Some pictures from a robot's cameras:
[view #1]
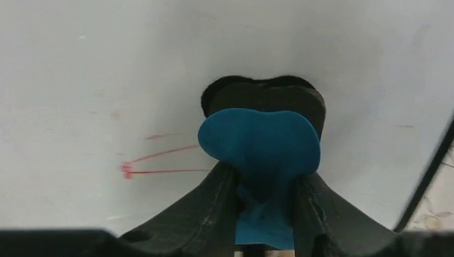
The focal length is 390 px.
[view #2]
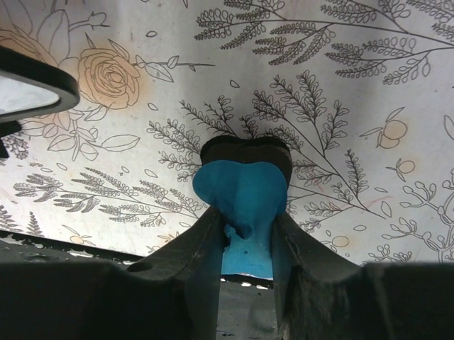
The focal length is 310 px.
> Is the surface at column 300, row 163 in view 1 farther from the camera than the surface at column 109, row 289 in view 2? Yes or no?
yes
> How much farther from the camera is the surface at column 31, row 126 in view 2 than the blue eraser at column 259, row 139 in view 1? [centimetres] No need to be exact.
4 centimeters
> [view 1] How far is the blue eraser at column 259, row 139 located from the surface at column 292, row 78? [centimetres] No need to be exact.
approximately 2 centimeters
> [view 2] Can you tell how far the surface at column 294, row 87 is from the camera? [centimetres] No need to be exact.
approximately 12 centimeters
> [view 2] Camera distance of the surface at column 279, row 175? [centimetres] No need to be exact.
approximately 11 centimeters
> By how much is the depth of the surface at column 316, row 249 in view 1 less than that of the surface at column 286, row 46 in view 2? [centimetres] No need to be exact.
3 centimeters
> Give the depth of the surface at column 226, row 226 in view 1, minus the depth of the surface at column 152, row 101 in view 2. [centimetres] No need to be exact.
-3 centimeters
